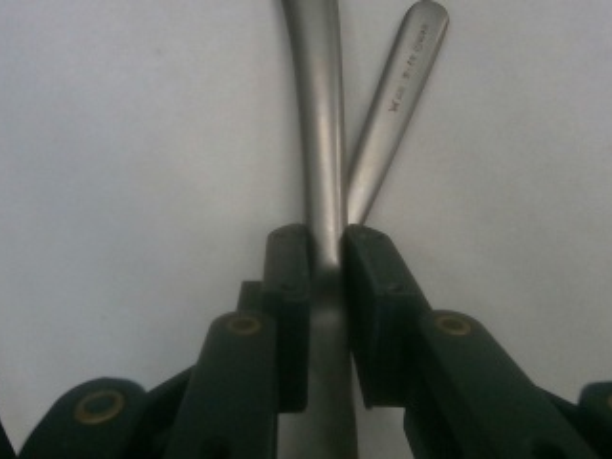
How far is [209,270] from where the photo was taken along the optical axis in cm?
11.7

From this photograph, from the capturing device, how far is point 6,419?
0.112 meters

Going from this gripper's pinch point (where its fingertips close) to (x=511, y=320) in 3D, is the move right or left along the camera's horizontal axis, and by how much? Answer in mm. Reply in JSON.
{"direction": "right", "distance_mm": 52}

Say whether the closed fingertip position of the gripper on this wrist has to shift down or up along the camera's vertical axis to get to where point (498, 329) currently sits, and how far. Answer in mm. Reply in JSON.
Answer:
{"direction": "down", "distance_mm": 21}

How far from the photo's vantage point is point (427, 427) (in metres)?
0.064

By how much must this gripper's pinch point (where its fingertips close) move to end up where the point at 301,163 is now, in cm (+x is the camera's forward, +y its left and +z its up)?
(0.1, 0.5, 2.5)

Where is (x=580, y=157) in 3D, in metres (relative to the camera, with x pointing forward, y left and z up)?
(0.121, -0.078, 0.020)

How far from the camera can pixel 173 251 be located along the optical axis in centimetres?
11.8

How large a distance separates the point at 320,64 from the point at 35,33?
0.096 metres

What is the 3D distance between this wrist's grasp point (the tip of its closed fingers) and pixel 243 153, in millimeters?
37

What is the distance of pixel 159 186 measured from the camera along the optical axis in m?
0.120

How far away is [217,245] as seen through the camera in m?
0.118

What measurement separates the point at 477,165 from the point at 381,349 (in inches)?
2.84

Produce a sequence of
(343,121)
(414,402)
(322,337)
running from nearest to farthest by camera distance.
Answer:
(414,402) < (322,337) < (343,121)

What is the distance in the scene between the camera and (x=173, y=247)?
118mm

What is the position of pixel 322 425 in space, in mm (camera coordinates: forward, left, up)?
(90, -3, -43)

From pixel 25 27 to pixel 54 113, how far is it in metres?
0.031

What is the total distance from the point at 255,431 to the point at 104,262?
0.089 m

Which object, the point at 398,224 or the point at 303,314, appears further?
the point at 398,224

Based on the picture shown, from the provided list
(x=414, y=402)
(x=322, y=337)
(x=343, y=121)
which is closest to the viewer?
(x=414, y=402)

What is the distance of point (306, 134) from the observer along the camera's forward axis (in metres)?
0.099

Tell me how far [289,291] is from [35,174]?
0.097m

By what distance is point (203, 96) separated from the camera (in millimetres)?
124

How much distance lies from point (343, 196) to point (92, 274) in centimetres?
7.6

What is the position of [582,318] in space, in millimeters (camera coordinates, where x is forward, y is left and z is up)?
(116, -75, -24)

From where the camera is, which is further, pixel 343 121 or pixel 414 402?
pixel 343 121

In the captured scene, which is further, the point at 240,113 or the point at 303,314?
the point at 240,113
